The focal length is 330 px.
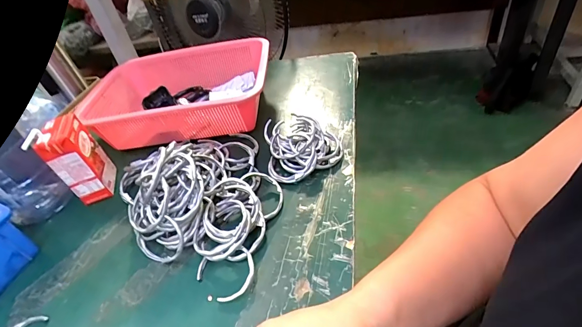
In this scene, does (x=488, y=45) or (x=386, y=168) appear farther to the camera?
(x=488, y=45)

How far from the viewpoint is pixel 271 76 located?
25.13 inches

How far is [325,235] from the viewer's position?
357 mm

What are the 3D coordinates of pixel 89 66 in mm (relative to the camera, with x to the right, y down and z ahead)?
(-1084, -521, 1769)

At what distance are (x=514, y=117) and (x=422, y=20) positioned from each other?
81.2cm

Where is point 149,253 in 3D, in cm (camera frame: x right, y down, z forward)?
(-16.1, 10.2, 37.5)

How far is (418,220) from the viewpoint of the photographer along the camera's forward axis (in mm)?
1234

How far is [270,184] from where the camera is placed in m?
0.42

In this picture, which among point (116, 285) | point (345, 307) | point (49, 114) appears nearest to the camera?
point (345, 307)

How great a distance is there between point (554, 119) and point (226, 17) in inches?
62.55

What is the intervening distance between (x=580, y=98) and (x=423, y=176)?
2.972ft

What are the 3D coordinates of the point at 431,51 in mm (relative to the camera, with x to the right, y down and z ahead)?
(895, -715, 2096)

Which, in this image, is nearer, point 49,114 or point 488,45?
point 49,114

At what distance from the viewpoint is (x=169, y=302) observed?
0.33 meters

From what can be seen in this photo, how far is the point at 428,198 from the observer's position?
1.26 meters

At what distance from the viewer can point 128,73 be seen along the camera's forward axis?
611 millimetres

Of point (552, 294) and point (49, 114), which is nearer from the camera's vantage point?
point (552, 294)

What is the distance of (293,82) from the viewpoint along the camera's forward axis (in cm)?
62.2

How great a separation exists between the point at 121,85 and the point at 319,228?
0.48 meters

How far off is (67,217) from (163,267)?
193mm

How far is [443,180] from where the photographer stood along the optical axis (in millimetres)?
1318

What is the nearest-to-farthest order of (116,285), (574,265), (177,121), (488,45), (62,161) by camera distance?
(574,265) → (116,285) → (62,161) → (177,121) → (488,45)

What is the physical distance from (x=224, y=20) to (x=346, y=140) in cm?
45.5
